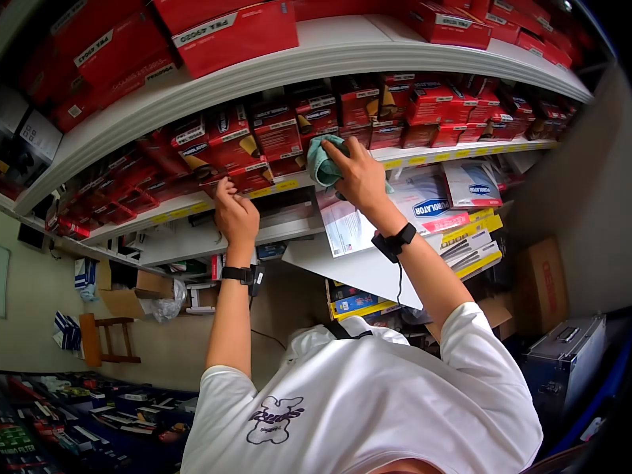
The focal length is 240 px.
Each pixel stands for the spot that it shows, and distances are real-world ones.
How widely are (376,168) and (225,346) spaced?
41.7 centimetres

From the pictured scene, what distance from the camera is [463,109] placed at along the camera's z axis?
39.2 cm

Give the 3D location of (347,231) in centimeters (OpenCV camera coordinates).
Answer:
(10.0, -1.8, 75.9)

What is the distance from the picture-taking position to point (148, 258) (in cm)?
83.2

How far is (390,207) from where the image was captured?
423 mm

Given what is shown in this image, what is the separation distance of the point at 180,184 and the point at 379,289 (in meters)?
0.73

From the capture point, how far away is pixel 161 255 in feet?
2.80

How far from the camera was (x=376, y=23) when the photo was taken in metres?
0.26

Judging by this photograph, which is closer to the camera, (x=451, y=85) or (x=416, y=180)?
(x=451, y=85)

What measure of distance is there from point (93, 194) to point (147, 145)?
21.0 centimetres

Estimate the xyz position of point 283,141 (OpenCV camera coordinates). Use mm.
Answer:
(-56, -172, 412)

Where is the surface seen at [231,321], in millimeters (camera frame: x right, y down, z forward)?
(-152, 157, 410)

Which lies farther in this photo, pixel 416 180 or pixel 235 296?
pixel 416 180

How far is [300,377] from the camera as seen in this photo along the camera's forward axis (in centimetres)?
32.9

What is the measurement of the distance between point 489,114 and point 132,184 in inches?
33.18

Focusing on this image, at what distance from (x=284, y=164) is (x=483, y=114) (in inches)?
19.33

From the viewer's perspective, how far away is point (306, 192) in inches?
29.02

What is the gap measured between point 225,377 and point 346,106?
50.6cm

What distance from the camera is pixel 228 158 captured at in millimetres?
399

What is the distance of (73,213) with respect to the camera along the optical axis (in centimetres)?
37.9
